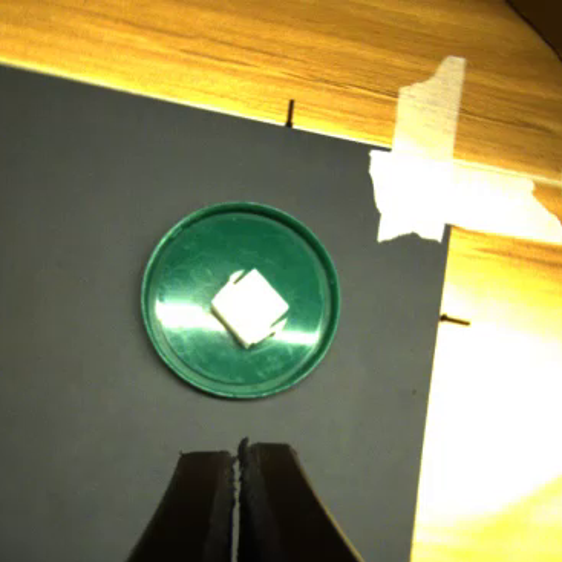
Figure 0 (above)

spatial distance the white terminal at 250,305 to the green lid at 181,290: 2.4 centimetres.
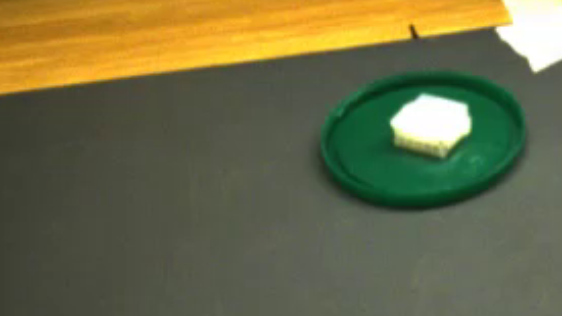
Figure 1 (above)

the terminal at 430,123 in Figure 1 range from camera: 42.2 centimetres.
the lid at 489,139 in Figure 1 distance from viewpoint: 42.1 centimetres.
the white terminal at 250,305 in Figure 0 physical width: 2.3 centimetres.
